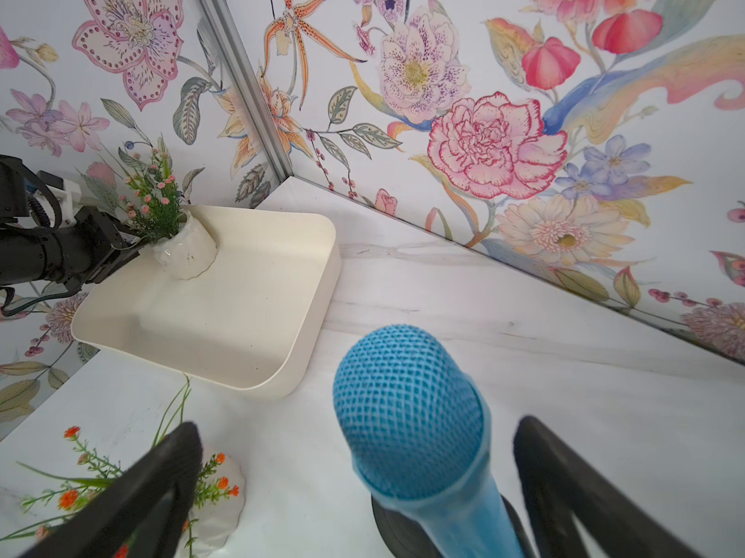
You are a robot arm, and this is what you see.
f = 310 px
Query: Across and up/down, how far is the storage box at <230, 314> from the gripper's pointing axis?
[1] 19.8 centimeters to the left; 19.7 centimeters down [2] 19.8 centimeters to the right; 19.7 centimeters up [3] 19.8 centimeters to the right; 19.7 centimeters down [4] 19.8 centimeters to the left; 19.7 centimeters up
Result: [1]
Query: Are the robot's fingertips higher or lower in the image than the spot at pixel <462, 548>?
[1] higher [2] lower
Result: [1]
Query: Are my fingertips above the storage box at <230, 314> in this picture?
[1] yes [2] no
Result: [2]
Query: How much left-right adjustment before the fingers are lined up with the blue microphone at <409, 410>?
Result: 1.5 centimeters to the right
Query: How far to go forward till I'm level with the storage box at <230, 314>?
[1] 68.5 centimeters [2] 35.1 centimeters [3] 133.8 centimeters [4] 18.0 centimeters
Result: [2]
